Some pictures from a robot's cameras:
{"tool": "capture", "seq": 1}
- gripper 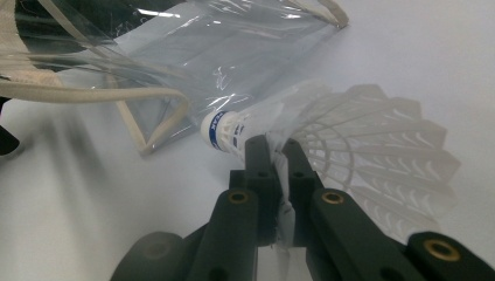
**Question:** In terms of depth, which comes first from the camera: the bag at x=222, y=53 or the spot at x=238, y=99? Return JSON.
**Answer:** {"value": "spot at x=238, y=99"}

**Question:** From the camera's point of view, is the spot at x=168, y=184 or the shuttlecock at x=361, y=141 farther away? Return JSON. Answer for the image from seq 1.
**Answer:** {"value": "spot at x=168, y=184"}

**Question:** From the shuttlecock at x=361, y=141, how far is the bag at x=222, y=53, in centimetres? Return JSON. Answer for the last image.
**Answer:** {"value_cm": 21.1}

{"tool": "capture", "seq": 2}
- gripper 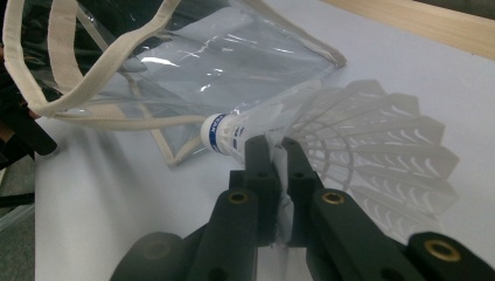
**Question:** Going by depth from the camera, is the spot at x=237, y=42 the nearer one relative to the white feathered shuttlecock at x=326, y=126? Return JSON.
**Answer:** {"value": false}

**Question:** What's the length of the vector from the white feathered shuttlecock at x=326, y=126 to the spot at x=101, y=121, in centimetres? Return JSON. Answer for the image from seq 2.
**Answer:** {"value_cm": 15.5}

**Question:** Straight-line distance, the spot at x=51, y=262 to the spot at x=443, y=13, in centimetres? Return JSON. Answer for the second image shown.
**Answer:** {"value_cm": 57.5}

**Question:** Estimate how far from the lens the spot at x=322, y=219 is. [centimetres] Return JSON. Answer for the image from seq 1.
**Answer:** {"value_cm": 6.3}

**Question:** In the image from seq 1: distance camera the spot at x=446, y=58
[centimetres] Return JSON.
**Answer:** {"value_cm": 20.3}

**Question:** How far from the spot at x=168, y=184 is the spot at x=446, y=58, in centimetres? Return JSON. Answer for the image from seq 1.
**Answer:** {"value_cm": 24.8}

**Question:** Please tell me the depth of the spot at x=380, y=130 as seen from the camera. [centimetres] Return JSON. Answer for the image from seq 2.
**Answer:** {"value_cm": 14.2}

